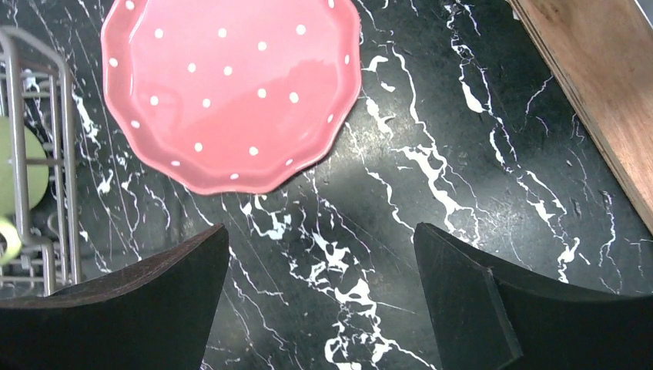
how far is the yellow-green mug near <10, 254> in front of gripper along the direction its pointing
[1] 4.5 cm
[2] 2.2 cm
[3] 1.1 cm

[1]

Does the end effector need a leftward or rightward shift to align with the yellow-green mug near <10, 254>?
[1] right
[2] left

[2]

